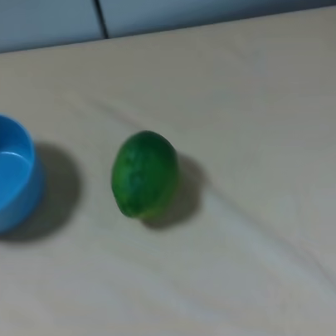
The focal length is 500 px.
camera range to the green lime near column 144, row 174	432 mm.
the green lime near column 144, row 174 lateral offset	Left 15 mm.
